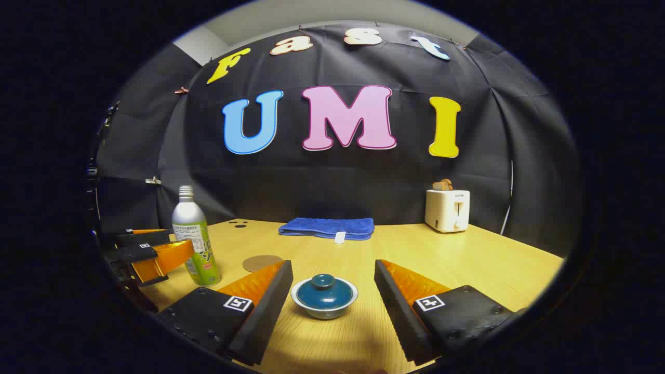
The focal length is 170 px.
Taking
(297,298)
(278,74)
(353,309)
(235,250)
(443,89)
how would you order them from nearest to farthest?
1. (297,298)
2. (353,309)
3. (235,250)
4. (443,89)
5. (278,74)

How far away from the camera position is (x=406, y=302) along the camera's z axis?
0.229 feet

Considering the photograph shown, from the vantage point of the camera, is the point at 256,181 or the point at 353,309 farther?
the point at 256,181

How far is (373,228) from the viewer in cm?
63.8

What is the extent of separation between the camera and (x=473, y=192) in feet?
1.882

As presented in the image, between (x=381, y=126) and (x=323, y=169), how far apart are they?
31.3cm

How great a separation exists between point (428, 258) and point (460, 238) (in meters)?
0.199

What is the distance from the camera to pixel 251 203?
77.1cm

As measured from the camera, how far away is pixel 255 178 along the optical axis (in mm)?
727

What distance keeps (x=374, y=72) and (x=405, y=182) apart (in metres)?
0.575

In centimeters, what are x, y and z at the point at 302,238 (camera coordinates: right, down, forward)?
(-11.1, 18.9, 56.5)

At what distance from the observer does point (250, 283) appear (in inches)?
3.70

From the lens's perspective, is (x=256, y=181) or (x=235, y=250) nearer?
(x=235, y=250)

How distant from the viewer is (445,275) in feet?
0.759

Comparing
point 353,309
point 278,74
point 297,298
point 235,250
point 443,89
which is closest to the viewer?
point 297,298

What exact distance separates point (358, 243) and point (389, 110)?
1.921 ft

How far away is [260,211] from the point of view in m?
0.777

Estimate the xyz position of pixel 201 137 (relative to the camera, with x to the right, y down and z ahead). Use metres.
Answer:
(-0.747, -0.348, 0.678)

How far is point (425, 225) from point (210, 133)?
3.943ft

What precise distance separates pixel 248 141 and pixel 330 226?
57.0cm

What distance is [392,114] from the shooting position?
579mm

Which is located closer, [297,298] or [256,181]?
[297,298]

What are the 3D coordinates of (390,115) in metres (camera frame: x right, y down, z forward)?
(0.231, -0.350, 0.582)
